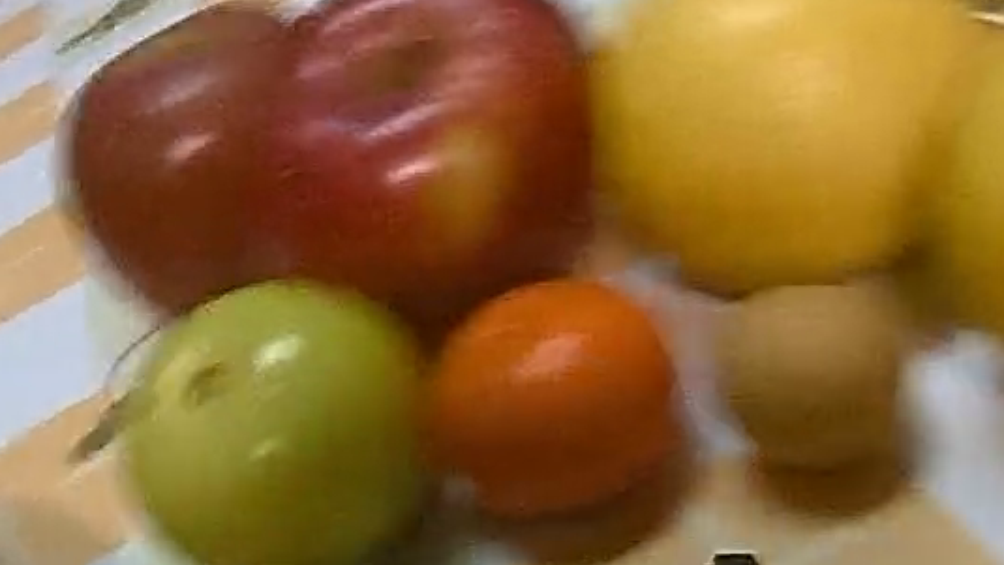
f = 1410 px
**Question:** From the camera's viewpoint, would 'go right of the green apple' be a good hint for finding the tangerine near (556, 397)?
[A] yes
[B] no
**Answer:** A

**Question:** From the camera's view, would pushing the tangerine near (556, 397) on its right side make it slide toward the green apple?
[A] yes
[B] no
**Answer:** A

